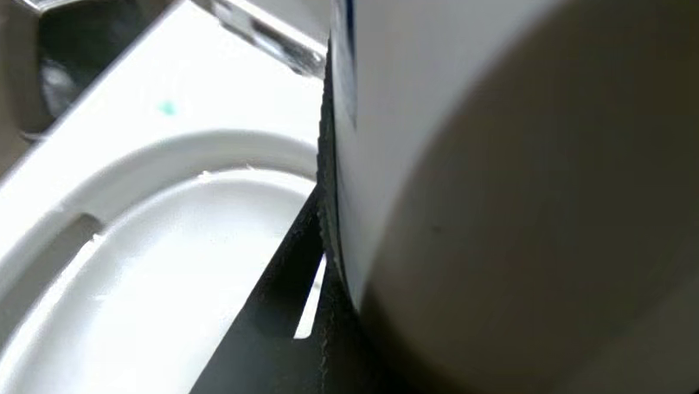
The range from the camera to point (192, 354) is 52.6 cm.
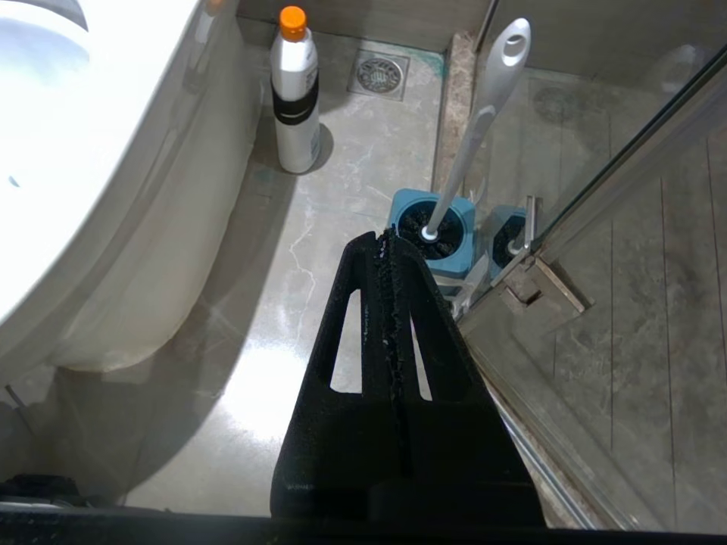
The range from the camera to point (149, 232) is 51.1 cm.
